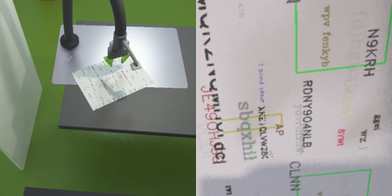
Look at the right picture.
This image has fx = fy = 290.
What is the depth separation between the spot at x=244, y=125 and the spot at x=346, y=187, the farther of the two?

about 3.0cm

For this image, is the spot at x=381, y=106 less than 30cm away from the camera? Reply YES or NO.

YES

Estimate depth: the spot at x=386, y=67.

about 15.3cm

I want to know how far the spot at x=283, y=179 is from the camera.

about 16.6cm

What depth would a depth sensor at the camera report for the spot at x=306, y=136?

about 15.8cm

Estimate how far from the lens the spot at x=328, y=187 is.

about 17.5cm

